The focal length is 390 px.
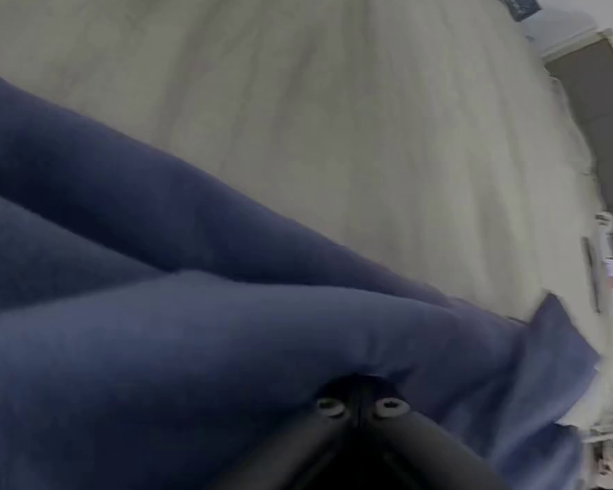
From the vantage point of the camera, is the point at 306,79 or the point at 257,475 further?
the point at 306,79

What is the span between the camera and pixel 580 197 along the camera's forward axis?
74.9 centimetres

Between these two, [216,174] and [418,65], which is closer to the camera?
[216,174]

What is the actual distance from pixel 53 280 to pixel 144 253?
2.5 centimetres

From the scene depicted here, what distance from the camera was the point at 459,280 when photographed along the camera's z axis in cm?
22.5

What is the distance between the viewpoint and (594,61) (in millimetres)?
1025

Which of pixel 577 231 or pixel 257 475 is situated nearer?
pixel 257 475

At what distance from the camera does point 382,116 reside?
206 millimetres

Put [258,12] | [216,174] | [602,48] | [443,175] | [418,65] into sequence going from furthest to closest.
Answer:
[602,48] → [418,65] → [443,175] → [258,12] → [216,174]

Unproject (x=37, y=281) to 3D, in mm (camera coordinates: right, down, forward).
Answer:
(-62, 10, 78)

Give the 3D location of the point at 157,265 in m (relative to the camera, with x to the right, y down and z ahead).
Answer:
(-0.039, 0.006, 0.100)

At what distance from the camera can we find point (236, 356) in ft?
0.31

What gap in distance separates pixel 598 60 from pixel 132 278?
154.4 cm

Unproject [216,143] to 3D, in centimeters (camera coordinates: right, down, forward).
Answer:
(-3.0, -3.3, 12.5)

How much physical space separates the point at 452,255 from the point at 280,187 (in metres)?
0.13

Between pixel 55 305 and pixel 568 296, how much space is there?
1.888ft

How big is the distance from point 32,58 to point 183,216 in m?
0.06

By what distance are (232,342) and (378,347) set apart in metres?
0.05

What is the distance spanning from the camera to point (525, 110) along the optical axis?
53.8cm

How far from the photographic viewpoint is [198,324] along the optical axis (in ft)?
0.30

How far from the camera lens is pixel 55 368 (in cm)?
7.2

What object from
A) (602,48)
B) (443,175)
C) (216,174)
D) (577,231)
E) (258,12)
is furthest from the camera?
(602,48)

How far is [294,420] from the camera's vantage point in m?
0.09
